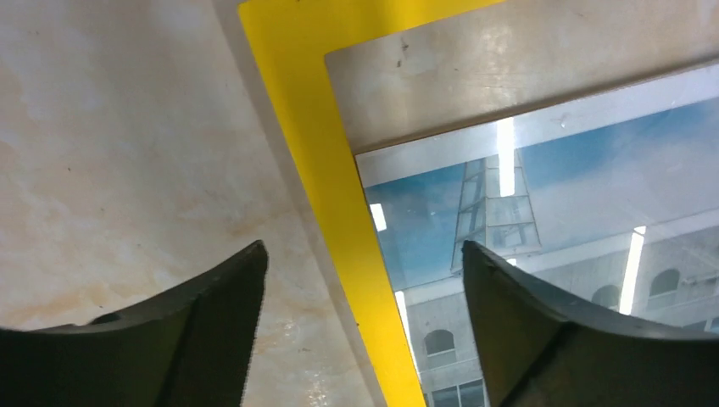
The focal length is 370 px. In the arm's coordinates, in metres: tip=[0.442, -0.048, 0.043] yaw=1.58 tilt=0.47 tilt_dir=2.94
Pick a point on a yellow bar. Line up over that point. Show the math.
Yellow bar: at (298, 30)
Going straight down, the gripper lands at: (362, 234)
Error right in the picture ≈ -0.022 m
Error up in the picture ≈ 0.081 m
Picture right, in the arm's axes = (cos(yaw), sin(yaw)) = (cos(1.58), sin(1.58)) = (-0.009, 1.000)
Picture up, in the arm's axes = (-sin(yaw), cos(yaw)) = (-1.000, -0.009)
Move = error right * picture right + error up * picture up = -0.022 * (-0.009, 1.000) + 0.081 * (-1.000, -0.009) = (-0.081, -0.023) m
Target = tip + move = (0.442, -0.048) + (-0.081, -0.023) = (0.361, -0.071) m
Length of the move = sqrt((-0.081)^2 + (-0.023)^2) = 0.084 m
Lined up to begin with (within 0.02 m)? 0.084 >= 0.02, so no
